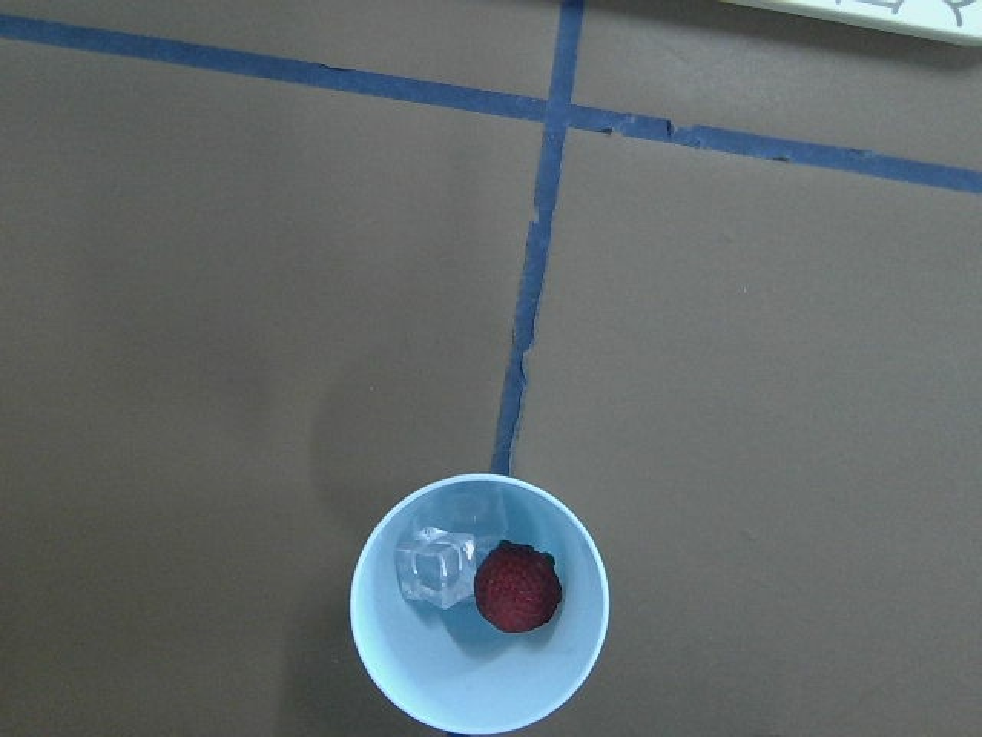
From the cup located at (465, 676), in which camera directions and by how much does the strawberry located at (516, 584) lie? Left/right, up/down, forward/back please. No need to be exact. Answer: 2 centimeters to the right, 3 centimeters up and 1 centimeter forward
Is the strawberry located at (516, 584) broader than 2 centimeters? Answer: yes
